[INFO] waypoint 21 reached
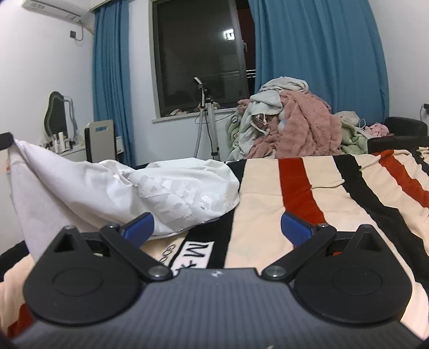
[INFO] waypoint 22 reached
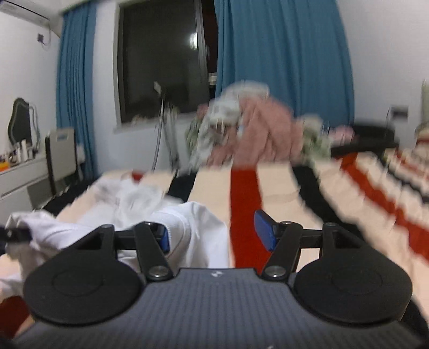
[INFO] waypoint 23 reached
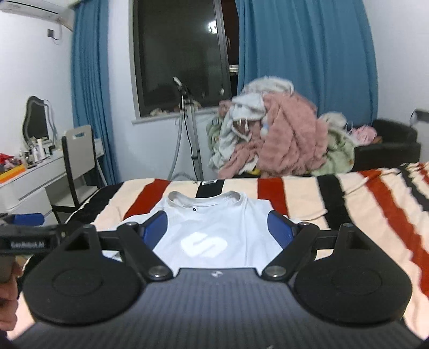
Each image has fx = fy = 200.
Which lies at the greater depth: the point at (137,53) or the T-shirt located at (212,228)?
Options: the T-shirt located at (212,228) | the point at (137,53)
the point at (137,53)

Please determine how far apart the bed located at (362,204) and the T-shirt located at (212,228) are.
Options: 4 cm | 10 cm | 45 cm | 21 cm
45 cm

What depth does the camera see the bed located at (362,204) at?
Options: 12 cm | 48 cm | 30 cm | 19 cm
48 cm

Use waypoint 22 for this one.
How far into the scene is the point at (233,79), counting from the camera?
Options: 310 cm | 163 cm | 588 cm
163 cm

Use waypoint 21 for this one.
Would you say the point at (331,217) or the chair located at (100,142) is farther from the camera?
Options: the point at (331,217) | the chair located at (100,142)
the chair located at (100,142)

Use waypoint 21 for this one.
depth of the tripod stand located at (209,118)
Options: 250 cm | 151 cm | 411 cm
151 cm

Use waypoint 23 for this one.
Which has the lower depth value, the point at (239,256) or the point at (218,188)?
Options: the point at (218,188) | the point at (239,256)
the point at (239,256)

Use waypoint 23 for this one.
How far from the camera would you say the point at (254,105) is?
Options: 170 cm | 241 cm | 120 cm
120 cm

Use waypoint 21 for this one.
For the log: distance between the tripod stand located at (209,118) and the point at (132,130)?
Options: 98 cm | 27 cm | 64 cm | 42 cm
98 cm

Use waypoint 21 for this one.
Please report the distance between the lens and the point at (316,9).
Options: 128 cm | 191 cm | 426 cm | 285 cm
128 cm

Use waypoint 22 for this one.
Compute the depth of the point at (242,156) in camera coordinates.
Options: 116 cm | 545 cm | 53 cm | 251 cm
116 cm

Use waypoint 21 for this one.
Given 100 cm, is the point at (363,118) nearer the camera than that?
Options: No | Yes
No

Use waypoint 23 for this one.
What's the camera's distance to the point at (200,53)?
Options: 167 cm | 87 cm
167 cm

